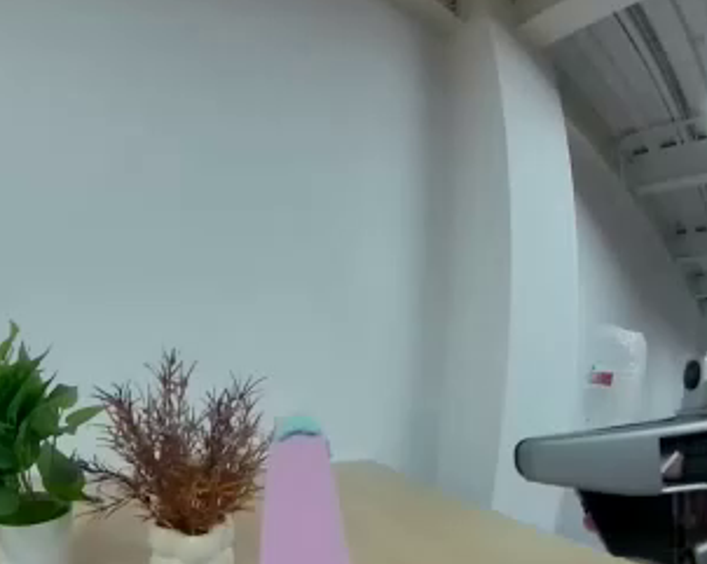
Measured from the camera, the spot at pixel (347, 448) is 3 ft away.
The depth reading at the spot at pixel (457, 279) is 4 ft.
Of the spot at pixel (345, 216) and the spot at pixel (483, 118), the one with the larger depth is the spot at pixel (483, 118).
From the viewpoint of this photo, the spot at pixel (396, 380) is 4 ft away.
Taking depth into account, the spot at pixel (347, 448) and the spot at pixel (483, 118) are 4 ft apart.
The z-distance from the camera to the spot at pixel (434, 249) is 4 ft.
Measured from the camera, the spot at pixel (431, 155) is 5 ft away.
